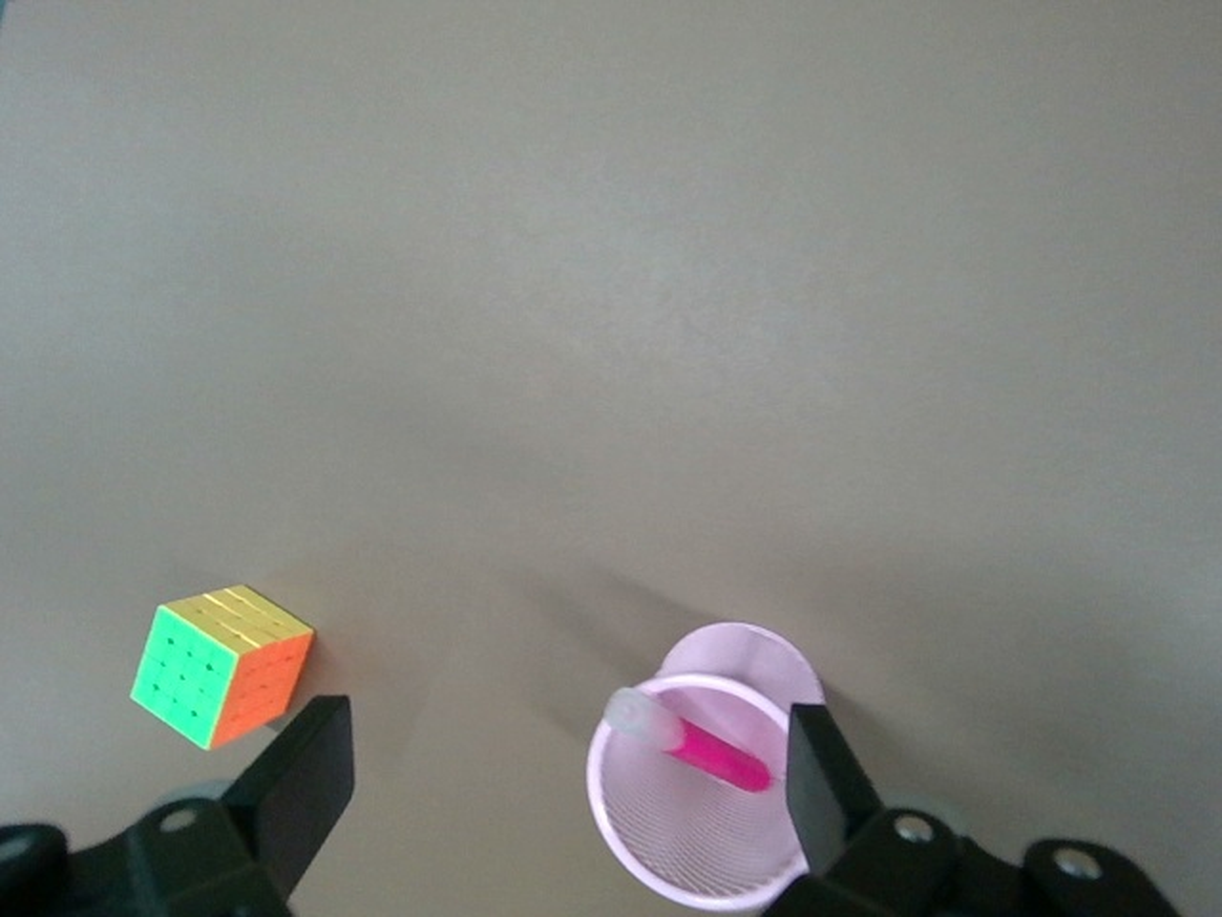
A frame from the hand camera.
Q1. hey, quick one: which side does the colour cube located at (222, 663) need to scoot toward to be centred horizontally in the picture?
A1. Right.

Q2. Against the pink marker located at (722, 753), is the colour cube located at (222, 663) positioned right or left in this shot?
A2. Left.

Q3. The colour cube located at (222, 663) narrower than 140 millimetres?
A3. Yes.

